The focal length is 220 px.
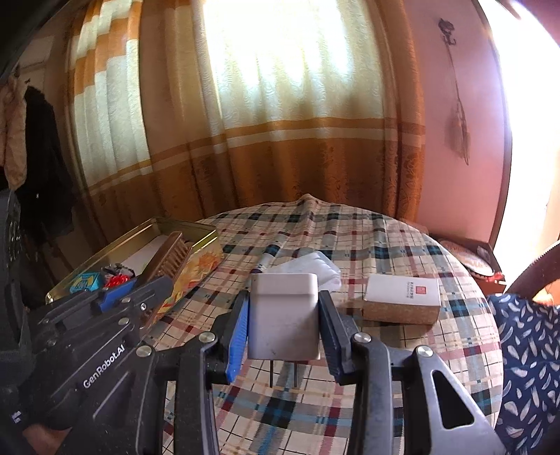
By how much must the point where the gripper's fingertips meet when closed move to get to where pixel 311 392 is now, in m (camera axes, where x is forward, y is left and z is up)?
(0.007, -0.022, -0.081)

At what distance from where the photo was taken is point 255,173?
70.5cm

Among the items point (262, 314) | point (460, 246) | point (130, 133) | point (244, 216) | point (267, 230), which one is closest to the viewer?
point (262, 314)

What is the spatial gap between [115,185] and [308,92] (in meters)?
1.069

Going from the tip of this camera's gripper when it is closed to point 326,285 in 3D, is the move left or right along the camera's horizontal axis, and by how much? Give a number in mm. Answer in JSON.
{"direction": "right", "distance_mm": 44}

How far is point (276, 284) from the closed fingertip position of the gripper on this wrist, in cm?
2.3

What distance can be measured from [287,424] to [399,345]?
0.115 meters

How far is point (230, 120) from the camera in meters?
0.602

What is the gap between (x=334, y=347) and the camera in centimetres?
7.3

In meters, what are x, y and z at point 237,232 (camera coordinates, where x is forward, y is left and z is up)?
(0.393, 0.082, 0.016)

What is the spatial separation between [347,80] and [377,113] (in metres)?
0.169

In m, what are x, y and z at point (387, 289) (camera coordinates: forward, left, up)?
(0.185, -0.101, -0.046)

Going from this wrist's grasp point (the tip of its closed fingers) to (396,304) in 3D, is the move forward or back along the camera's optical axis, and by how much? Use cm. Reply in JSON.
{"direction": "forward", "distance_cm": 3.8}

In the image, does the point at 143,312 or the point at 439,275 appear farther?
the point at 439,275

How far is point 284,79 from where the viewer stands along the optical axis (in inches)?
20.86

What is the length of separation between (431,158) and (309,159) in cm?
44.4

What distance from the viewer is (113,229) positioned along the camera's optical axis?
1.096m

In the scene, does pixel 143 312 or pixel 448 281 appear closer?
pixel 143 312

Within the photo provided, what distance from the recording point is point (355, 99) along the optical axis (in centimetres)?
53.7

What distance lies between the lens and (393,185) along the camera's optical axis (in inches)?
21.43

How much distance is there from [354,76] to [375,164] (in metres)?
0.295

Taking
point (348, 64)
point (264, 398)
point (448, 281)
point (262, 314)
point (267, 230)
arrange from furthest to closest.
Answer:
1. point (348, 64)
2. point (267, 230)
3. point (448, 281)
4. point (264, 398)
5. point (262, 314)

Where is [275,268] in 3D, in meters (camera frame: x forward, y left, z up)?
(0.287, 0.009, -0.036)

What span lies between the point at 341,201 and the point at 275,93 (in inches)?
15.73

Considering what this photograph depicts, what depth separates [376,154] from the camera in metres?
0.548

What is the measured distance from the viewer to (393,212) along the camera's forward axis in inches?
23.09

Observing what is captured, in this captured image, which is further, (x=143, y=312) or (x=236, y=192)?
(x=236, y=192)
